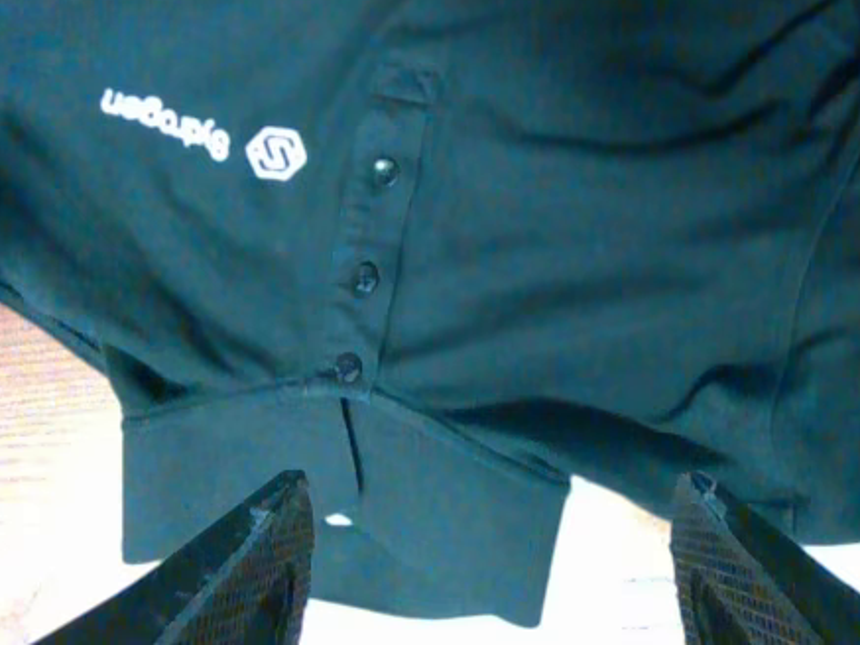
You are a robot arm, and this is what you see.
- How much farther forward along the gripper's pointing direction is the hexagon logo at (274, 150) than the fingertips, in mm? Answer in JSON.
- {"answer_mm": 205}
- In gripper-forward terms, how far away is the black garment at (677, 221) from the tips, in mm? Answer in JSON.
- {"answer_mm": 182}
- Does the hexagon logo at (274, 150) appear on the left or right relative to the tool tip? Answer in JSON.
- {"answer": "left"}
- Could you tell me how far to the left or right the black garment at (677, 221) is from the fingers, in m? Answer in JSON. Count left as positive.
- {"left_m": -0.077}
